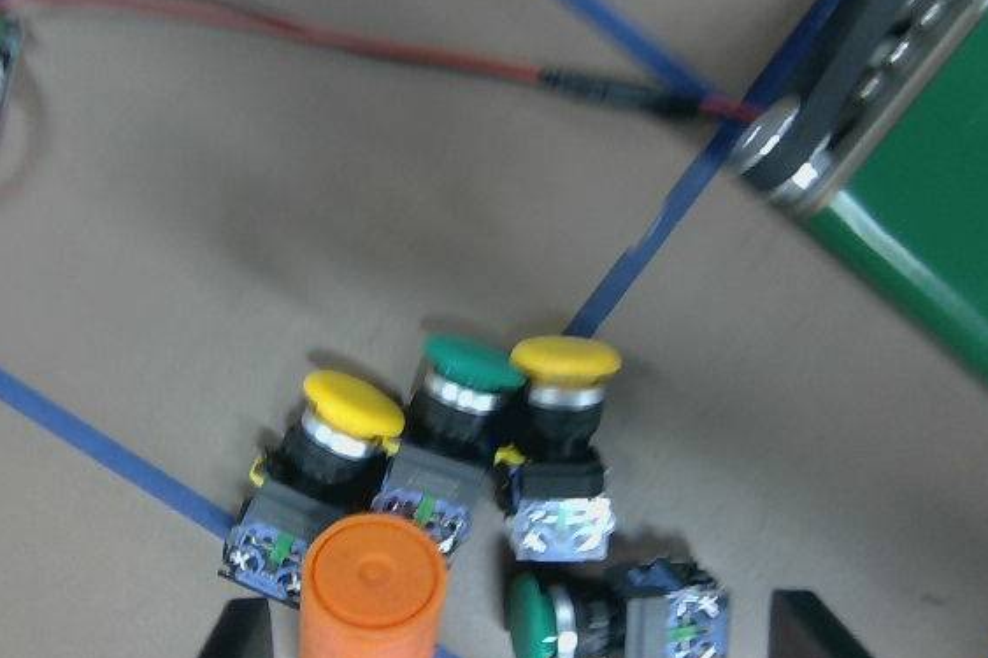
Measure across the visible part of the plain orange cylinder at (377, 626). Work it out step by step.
Actual size ~ 4.3 cm
Edge pixels: (300, 625), (437, 628)
Apparent size = sqrt((437 - 300)**2 + (628 - 625)**2) = 137 px
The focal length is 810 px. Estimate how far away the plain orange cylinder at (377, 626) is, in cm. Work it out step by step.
Depth = focal length * actual size / apparent size = 810 * 4.3 / 137 = 25.4 cm
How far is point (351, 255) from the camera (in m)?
0.30
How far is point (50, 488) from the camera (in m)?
0.29
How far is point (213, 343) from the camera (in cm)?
29.5
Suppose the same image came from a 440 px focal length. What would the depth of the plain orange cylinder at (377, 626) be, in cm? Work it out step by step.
Depth = focal length * actual size / apparent size = 440 * 4.3 / 137 = 13.8 cm
